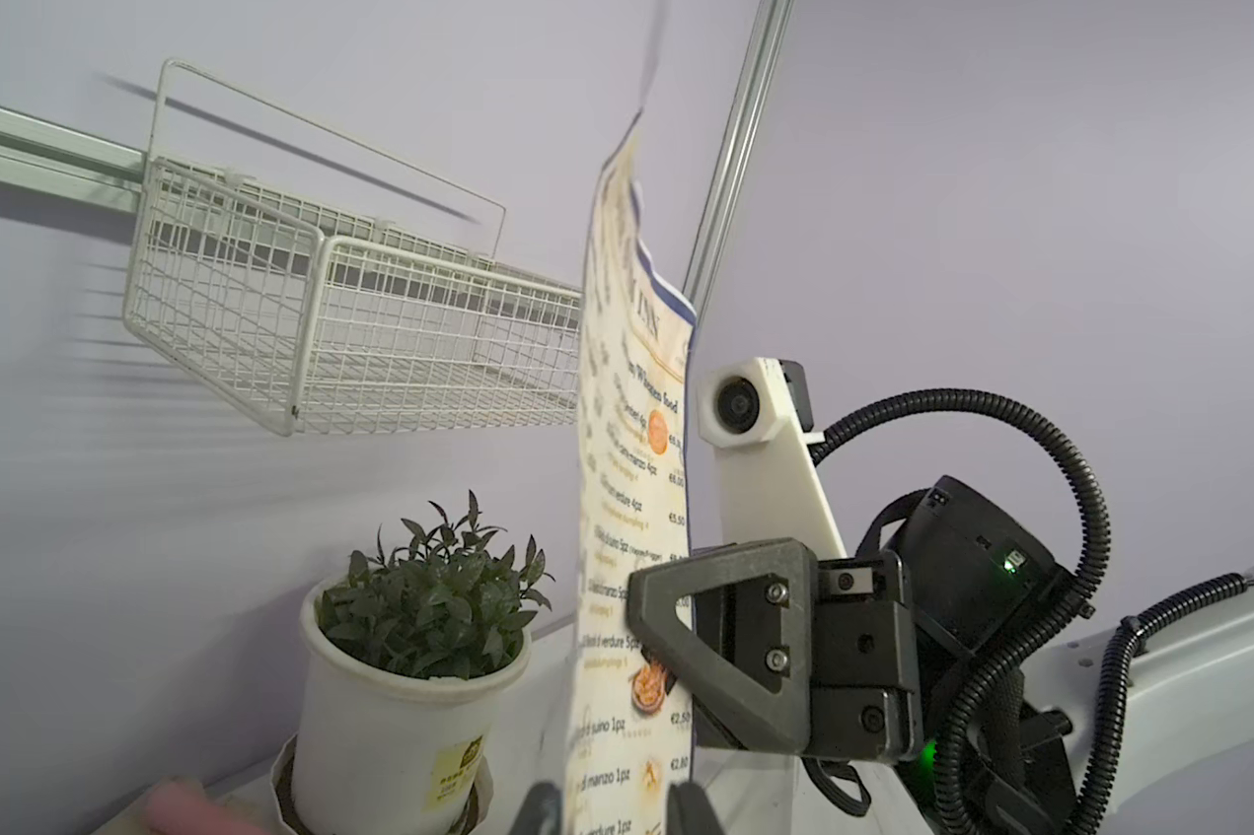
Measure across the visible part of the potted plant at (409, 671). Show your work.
True size: about 14.2 cm
Endpoints: (301, 625), (496, 709)
Apparent size = sqrt((496 - 301)^2 + (709 - 625)^2) = 212 px
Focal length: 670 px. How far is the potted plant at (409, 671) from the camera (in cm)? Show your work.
Depth = focal length * true size / apparent size = 670 * 14.2 / 212 = 44.9 cm
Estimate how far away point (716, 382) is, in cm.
27.2
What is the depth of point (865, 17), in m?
0.82
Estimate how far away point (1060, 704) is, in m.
0.31
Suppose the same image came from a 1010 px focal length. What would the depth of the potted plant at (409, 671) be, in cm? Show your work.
Depth = focal length * true size / apparent size = 1010 * 14.2 / 212 = 67.7 cm
